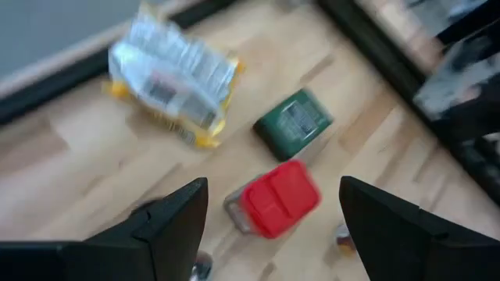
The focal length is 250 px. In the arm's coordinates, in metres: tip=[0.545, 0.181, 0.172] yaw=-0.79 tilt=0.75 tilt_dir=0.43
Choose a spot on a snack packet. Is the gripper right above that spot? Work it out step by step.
Snack packet: at (173, 73)
Where the gripper would land: (211, 215)
Error right in the picture ≈ -0.053 m
Error up in the picture ≈ 0.133 m
Picture right, in the arm's axes = (cos(yaw), sin(yaw)) = (cos(-0.79), sin(-0.79)) = (0.704, -0.710)
Picture up, in the arm's axes = (-sin(yaw), cos(yaw)) = (0.710, 0.704)
Move = error right × picture right + error up × picture up = -0.053 × (0.704, -0.710) + 0.133 × (0.710, 0.704) = (0.057, 0.131) m
New position = tip + move = (0.545, 0.181) + (0.057, 0.131) = (0.602, 0.312) m
Distance to move = √(0.057² + 0.131²) = 0.143 m
Lined up (within 0.02 m)? 0.143 ≥ 0.02, so no
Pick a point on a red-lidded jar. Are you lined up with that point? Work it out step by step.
Red-lidded jar: at (273, 197)
Where the gripper would land: (211, 215)
Error right in the picture ≈ 0.039 m
Error up in the picture ≈ 0.009 m
Picture right, in the arm's axes = (cos(yaw), sin(yaw)) = (cos(-0.79), sin(-0.79)) = (0.704, -0.710)
Picture up, in the arm's axes = (-sin(yaw), cos(yaw)) = (0.710, 0.704)
Move = error right × picture right + error up × picture up = 0.039 × (0.704, -0.710) + 0.009 × (0.710, 0.704) = (0.034, -0.021) m
New position = tip + move = (0.545, 0.181) + (0.034, -0.021) = (0.579, 0.160) m
Distance to move = √(0.034² + (-0.021)²) = 0.040 m
Lined up (within 0.02 m)? 0.040 ≥ 0.02, so no
